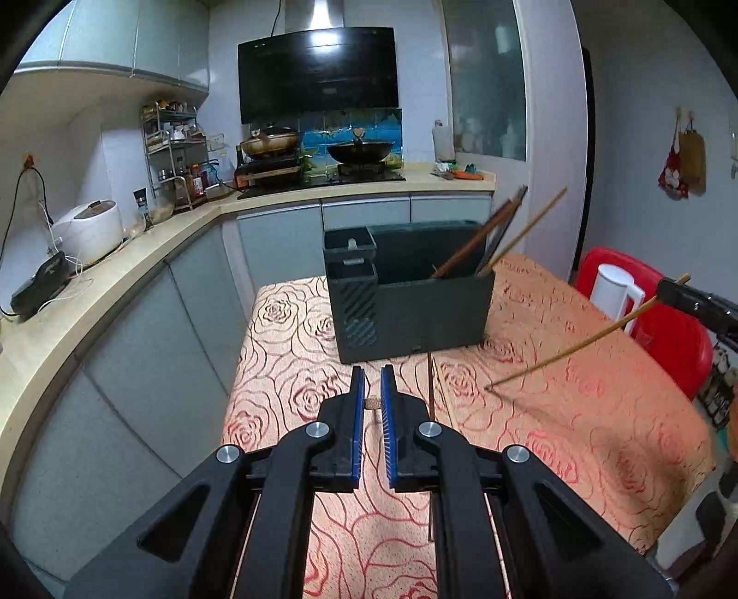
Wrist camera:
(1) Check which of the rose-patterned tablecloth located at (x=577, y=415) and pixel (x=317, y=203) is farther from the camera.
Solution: Pixel (x=317, y=203), by depth.
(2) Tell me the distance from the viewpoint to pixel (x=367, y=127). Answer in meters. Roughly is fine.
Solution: I'd say 1.39 m.
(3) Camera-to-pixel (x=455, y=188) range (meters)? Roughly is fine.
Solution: 1.09 m.
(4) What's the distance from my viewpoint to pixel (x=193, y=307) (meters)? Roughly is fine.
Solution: Roughly 0.81 m.
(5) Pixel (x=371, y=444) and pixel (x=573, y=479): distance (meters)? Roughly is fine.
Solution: Straight line: 0.22 m.
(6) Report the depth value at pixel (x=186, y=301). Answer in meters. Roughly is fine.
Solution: 0.77 m.
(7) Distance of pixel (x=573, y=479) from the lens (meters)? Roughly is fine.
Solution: 0.19 m, roughly.
